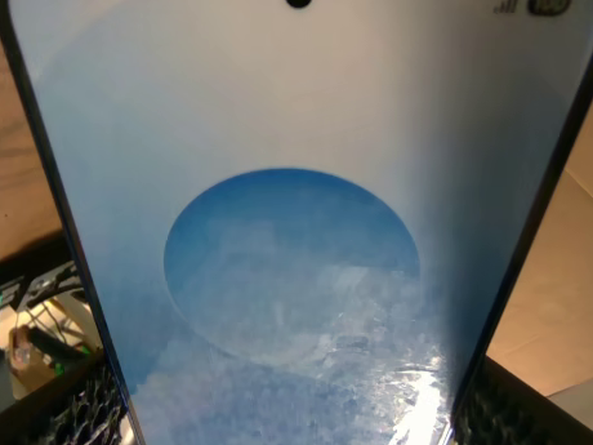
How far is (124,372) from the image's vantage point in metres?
0.085

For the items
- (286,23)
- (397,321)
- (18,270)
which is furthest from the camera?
(18,270)

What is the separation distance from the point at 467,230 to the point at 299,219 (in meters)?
0.028

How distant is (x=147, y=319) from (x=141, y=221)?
0.82 inches

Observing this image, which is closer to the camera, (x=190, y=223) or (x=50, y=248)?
(x=190, y=223)

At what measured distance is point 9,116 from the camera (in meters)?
0.238

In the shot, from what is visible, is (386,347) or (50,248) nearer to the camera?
(386,347)

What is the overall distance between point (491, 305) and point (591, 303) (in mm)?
911

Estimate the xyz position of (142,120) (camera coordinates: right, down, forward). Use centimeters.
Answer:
(-2.2, -1.5, 6.1)

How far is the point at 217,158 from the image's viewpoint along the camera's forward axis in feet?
0.211

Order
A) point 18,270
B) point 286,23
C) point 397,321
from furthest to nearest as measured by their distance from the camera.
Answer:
point 18,270
point 397,321
point 286,23

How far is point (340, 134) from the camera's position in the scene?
63 millimetres

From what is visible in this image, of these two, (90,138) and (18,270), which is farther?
(18,270)

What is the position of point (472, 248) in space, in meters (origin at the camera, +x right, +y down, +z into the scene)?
(0.029, 0.004, 0.070)

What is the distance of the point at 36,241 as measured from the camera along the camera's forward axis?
0.387m

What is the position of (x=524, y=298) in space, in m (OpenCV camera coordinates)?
(0.463, 0.155, 0.849)

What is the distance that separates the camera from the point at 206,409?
3.52 inches

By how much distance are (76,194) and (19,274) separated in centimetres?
38.6

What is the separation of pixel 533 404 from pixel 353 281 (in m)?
0.035

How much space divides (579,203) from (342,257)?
855mm

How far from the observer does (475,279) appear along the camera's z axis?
0.072 meters

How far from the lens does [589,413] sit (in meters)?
3.034

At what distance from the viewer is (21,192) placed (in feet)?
1.011
